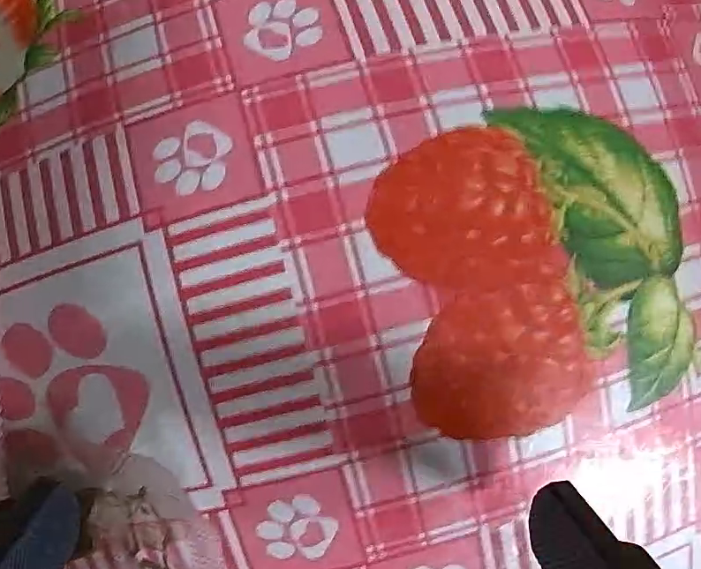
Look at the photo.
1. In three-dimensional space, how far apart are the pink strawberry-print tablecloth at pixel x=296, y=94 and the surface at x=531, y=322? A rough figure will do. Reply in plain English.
The straight-line distance between the pink strawberry-print tablecloth at pixel x=296, y=94 and the surface at x=531, y=322 is 8 centimeters.
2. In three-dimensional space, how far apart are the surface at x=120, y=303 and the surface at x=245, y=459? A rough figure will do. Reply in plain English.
The straight-line distance between the surface at x=120, y=303 and the surface at x=245, y=459 is 5 centimeters.
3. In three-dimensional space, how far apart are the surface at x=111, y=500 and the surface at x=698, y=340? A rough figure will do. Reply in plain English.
The straight-line distance between the surface at x=111, y=500 and the surface at x=698, y=340 is 16 centimeters.
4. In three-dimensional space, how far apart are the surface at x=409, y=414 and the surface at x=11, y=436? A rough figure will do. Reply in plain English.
The straight-line distance between the surface at x=409, y=414 and the surface at x=11, y=436 is 10 centimeters.
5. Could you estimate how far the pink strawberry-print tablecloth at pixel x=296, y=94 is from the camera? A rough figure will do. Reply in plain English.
The pink strawberry-print tablecloth at pixel x=296, y=94 lies at roughly 13 centimeters from the camera.
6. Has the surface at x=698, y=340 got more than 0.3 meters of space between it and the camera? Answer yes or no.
no
